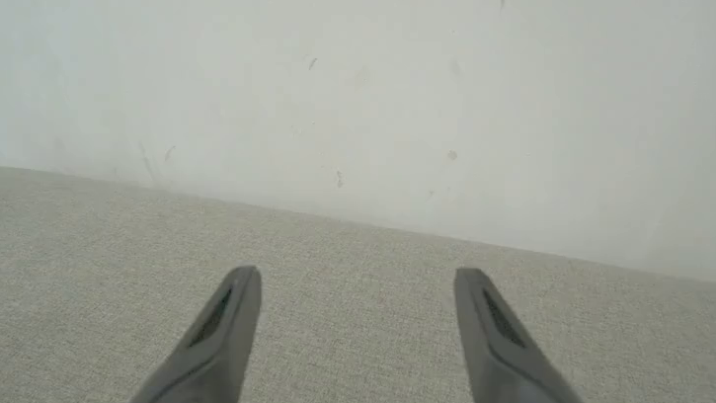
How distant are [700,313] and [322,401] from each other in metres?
0.285

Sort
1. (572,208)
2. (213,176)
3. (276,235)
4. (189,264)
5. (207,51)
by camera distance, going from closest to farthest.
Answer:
(189,264)
(276,235)
(572,208)
(207,51)
(213,176)

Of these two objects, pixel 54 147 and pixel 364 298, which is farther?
pixel 54 147

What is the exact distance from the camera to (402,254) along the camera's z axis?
1.336ft

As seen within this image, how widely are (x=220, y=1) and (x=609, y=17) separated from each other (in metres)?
0.369

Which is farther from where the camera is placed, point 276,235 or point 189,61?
point 189,61

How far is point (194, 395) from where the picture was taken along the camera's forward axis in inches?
3.01

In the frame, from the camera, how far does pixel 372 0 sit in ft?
1.566

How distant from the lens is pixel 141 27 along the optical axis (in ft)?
1.857

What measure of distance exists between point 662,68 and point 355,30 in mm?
277

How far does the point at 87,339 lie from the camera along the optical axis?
296 millimetres

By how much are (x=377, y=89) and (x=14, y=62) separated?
48.8 cm

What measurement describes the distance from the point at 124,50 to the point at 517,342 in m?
0.615

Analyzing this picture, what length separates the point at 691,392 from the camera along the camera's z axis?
0.269 m

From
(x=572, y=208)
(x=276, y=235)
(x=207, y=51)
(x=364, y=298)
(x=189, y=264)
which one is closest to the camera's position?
(x=364, y=298)

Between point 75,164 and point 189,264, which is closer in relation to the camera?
point 189,264

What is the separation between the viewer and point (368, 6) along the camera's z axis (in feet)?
1.578

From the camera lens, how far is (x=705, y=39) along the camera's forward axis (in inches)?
15.95

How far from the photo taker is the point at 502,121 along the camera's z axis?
0.484 metres

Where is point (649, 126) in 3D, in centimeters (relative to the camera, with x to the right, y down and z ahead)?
(26.4, -6.7, 44.5)

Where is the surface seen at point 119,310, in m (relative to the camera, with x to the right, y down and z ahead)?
(-0.160, 0.073, 0.322)

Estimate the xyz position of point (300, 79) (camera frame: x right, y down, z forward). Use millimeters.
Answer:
(-60, -128, 532)

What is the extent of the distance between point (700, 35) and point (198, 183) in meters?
0.546
